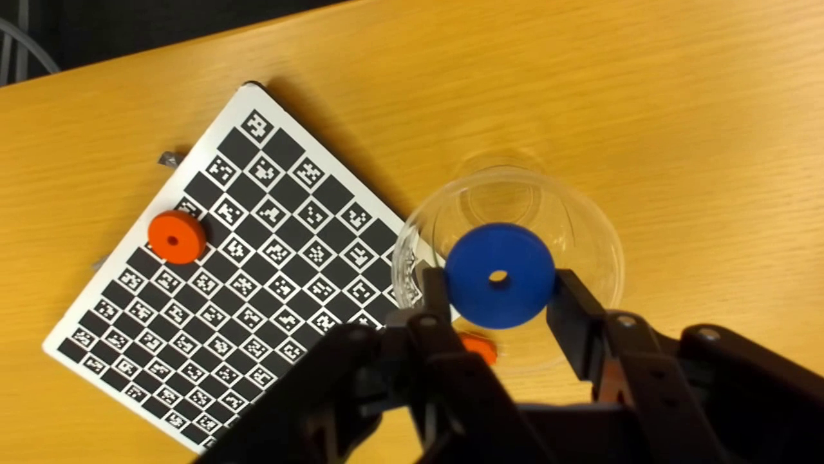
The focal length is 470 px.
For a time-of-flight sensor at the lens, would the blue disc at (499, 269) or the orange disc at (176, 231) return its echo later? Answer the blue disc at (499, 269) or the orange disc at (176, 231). The orange disc
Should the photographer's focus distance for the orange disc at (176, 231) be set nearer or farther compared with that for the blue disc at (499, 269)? Farther
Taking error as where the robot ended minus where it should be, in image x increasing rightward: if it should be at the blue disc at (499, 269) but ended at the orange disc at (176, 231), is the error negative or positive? Negative
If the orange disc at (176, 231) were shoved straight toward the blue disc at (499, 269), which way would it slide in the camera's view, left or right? Right
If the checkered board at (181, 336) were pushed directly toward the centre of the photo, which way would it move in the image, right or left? Right
